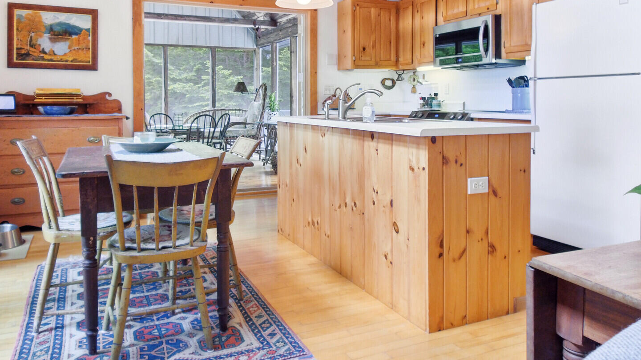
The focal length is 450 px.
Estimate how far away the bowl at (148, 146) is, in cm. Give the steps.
Endpoints: (122, 147), (179, 140)
True span ≈ 29.9 cm
Span in the image = √((179 - 122)² + (147 - 140)²) = 57 px
Distance = focal length · true span / span in the image = 450 · 29.9 / 57 = 236.1 cm
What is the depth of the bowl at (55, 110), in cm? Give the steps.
Endpoints: (37, 108), (77, 108)
True span ≈ 33.9 cm
Span in the image = 77 - 37 = 40 px
Distance = focal length · true span / span in the image = 450 · 33.9 / 40 = 381.4 cm
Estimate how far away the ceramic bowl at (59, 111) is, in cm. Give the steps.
Endpoints: (37, 107), (77, 107)
True span ≈ 34.7 cm
Span in the image = 77 - 37 = 40 px
Distance = focal length · true span / span in the image = 450 · 34.7 / 40 = 390.4 cm
